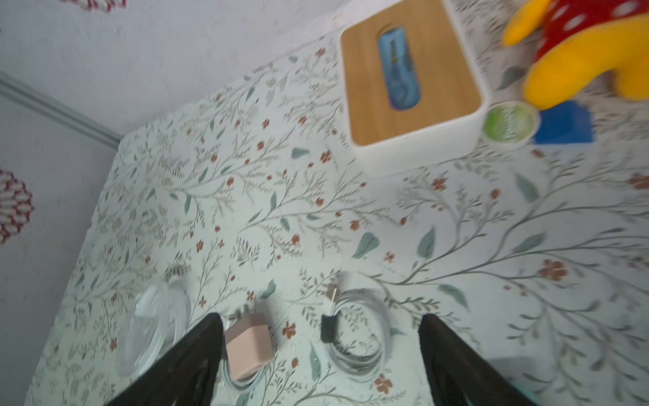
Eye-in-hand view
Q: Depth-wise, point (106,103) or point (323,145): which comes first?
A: Point (323,145), I think.
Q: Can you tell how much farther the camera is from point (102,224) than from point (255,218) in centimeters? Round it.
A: It's 18 cm deeper.
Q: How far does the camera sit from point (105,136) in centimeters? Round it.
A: I'd estimate 64 cm.
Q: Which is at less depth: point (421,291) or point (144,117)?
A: That's point (421,291).
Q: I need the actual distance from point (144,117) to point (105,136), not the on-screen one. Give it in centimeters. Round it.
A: Somewhere around 15 cm.
